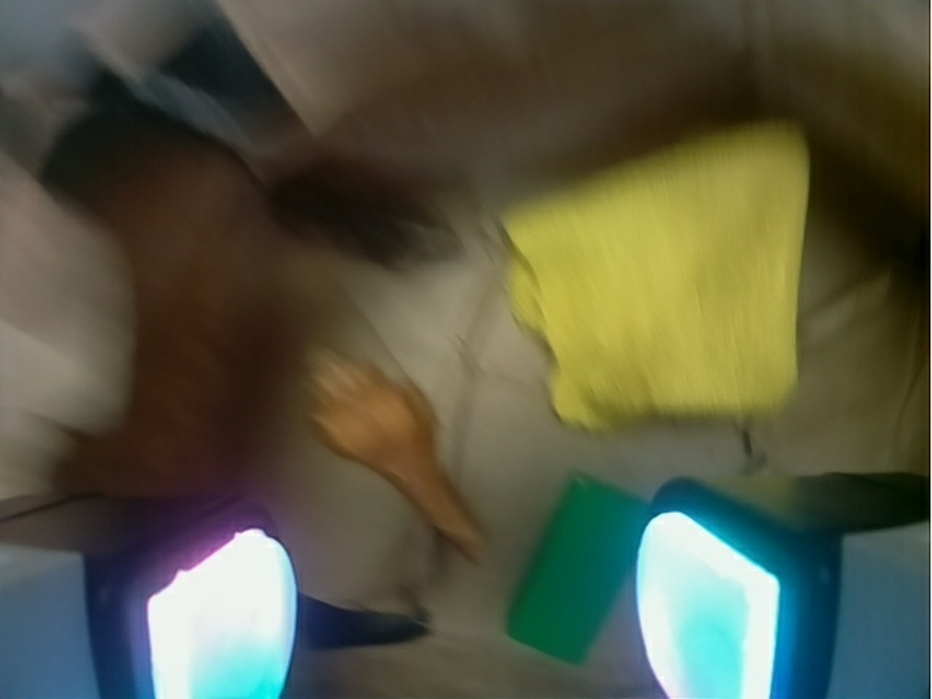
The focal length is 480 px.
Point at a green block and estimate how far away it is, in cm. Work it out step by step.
Position in the image: (575, 567)
Opposite edges: (539, 651), (617, 487)
Span in the image = sqrt((617 - 539)^2 + (651 - 487)^2) = 182 px
Real span: about 6.3 cm
Distance = focal length * real span / span in the image = 480 * 6.3 / 182 = 16.6 cm
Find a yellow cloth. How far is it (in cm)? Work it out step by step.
Position in the image: (679, 277)
Opposite edges: (509, 291), (800, 267)
Span in the image = sqrt((800 - 509)^2 + (291 - 267)^2) = 292 px
Real span: about 7.7 cm
Distance = focal length * real span / span in the image = 480 * 7.7 / 292 = 12.7 cm
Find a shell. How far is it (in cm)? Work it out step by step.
Position in the image: (386, 446)
Opposite edges: (381, 477), (433, 412)
Span in the image = sqrt((433 - 381)^2 + (477 - 412)^2) = 83 px
Real span: about 2.8 cm
Distance = focal length * real span / span in the image = 480 * 2.8 / 83 = 16.2 cm
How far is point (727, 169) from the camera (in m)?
0.11
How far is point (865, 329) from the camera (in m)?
0.15
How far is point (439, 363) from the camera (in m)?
0.17
